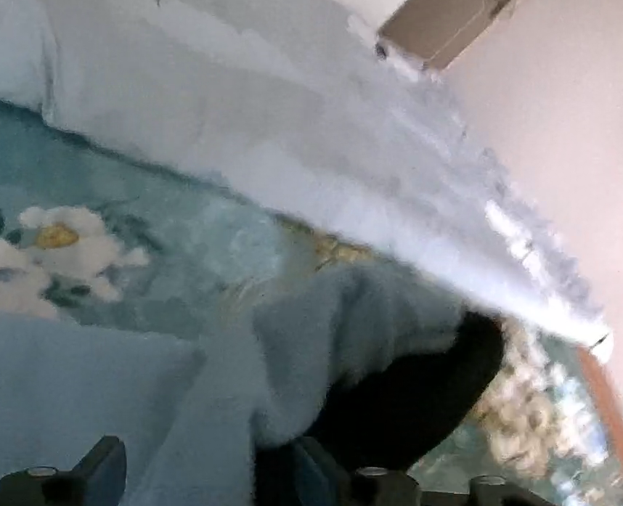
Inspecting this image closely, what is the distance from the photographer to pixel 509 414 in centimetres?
62.0

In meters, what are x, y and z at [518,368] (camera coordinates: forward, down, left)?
(0.728, 0.156, -0.301)

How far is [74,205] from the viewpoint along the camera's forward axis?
36.2 cm

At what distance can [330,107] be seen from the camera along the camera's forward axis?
0.659m

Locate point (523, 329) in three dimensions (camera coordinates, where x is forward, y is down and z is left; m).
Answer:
(0.839, 0.116, -0.351)

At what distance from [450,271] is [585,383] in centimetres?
48.0

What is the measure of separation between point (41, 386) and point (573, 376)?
949 millimetres

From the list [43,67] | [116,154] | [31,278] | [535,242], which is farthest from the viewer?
[535,242]

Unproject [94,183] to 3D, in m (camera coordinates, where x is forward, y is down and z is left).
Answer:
(0.387, -0.056, 0.163)

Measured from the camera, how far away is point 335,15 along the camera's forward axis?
4.039 feet

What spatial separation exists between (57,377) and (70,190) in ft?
0.646

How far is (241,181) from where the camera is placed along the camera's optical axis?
48.2 cm

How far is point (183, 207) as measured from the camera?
1.446 ft

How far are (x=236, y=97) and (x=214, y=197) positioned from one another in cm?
10.3

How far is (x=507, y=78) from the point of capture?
8.693ft

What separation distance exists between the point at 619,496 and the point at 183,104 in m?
0.888

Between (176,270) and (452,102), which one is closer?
(176,270)

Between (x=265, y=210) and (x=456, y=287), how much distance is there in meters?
0.317

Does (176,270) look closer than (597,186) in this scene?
Yes

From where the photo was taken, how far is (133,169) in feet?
1.403

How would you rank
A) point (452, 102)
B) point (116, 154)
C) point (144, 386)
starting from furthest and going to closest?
point (452, 102) → point (116, 154) → point (144, 386)

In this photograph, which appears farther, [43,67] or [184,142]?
[184,142]

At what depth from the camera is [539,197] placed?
237.6 centimetres
